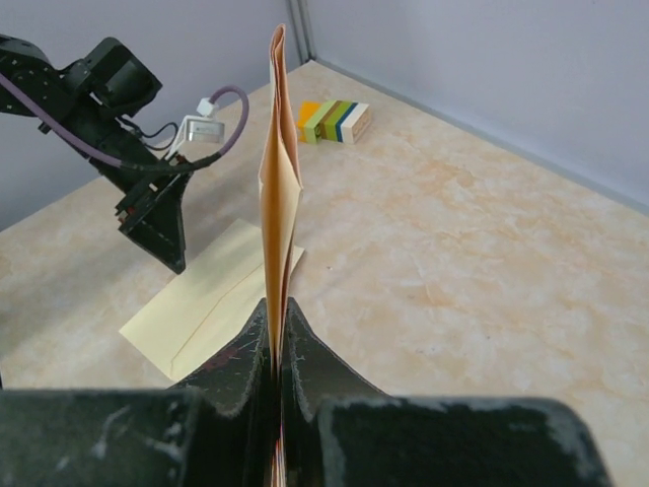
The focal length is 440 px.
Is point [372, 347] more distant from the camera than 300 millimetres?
yes

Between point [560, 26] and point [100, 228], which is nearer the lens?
point [560, 26]

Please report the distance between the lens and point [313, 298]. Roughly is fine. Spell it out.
five hundred ten millimetres

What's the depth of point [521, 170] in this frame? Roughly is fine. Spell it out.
five hundred ninety-seven millimetres

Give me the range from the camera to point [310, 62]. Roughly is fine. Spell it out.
eight hundred ninety-five millimetres

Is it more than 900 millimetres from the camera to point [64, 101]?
no

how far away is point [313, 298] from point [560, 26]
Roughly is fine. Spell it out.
four hundred twelve millimetres

